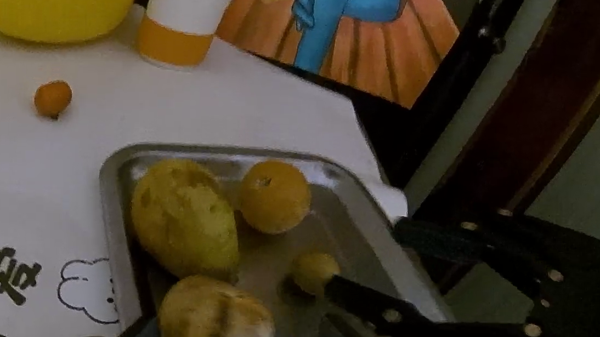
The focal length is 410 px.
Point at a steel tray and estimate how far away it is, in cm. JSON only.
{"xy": [114, 193], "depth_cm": 23.0}
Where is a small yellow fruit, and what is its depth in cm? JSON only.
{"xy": [313, 270], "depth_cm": 22.5}
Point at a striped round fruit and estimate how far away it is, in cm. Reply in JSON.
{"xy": [216, 327], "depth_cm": 15.5}
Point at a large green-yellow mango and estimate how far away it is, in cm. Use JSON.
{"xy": [184, 218], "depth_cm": 19.0}
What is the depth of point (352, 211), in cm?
31.0
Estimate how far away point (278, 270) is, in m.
0.246
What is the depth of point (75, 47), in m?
0.361
